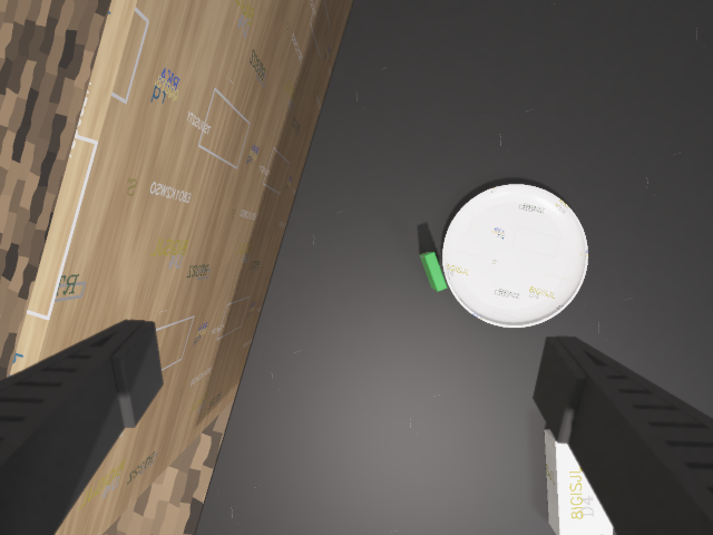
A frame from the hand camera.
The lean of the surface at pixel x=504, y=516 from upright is 90°.
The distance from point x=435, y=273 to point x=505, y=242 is 3.8 inches.
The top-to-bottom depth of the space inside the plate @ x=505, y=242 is 0.4 inches.
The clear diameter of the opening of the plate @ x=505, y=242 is 5.6 inches.
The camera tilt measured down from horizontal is 87°.
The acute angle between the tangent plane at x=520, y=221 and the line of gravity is 90°.
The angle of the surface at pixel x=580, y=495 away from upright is 90°.
